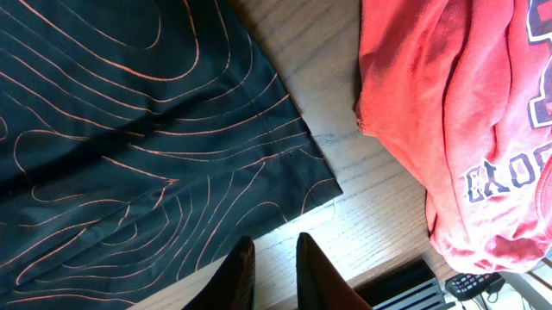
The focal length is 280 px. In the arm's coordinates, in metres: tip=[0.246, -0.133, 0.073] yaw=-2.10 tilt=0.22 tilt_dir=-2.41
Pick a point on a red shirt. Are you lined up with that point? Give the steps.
Red shirt: pixel (454, 108)
Spot straight below the gripper: (244, 144)
Error right in the picture ≈ 0.120 m
Error up in the picture ≈ 0.022 m
Picture right, in the arm's axes = (cos(yaw), sin(yaw)) = (cos(-2.10), sin(-2.10)) = (-0.505, -0.863)
Picture up, in the arm's axes = (-sin(yaw), cos(yaw)) = (0.863, -0.505)
Move = error right · picture right + error up · picture up = 0.120 · (-0.505, -0.863) + 0.022 · (0.863, -0.505) = (-0.042, -0.115) m
New position = tip + move = (0.246, -0.133) + (-0.042, -0.115) = (0.204, -0.248) m
Distance to move = √((-0.042)² + (-0.115)²) = 0.122 m
Lined up (within 0.02 m)? 0.122 ≥ 0.02, so no
